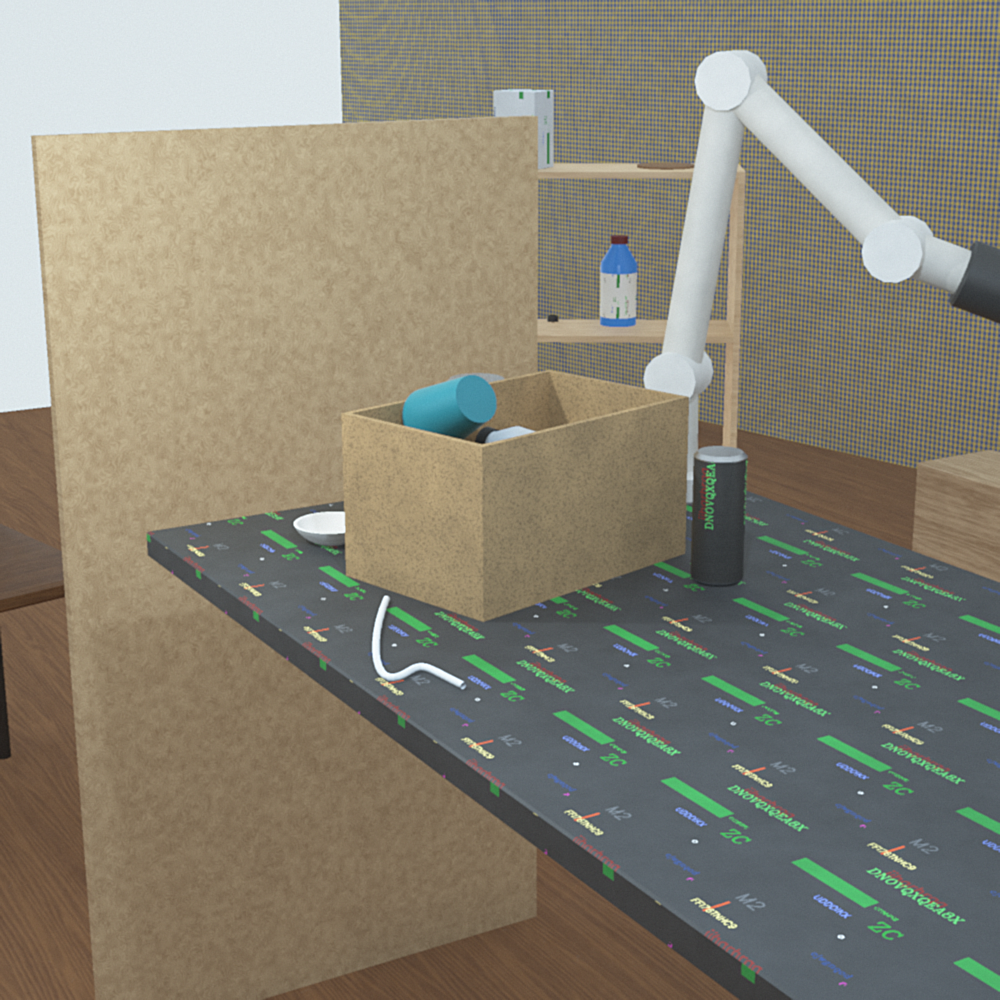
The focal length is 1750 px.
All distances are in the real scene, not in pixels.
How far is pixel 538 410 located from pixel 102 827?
2.834 feet

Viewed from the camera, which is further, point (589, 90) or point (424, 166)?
point (589, 90)

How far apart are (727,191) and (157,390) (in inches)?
30.05

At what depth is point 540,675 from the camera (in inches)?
59.93

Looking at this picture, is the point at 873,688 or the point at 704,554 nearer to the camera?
the point at 873,688

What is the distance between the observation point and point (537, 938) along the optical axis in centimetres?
266.9

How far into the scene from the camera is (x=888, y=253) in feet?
5.945

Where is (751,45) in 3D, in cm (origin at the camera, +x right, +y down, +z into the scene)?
(79.4, -143.5, 553.6)

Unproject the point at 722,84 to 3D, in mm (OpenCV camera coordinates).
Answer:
(240, -449, 1895)

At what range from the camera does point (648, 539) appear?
1.810m

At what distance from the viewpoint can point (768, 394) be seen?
226.29 inches

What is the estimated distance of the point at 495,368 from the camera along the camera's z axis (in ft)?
8.079

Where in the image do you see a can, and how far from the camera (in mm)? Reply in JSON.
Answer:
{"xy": [718, 516], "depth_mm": 1727}

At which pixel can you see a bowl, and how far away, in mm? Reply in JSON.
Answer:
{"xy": [323, 528], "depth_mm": 1931}

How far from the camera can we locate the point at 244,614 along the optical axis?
171.8 centimetres

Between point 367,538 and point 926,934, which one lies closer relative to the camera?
point 926,934

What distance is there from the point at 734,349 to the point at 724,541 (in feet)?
4.141

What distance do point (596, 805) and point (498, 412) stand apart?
27.60 inches

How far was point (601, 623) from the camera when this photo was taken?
5.413 feet
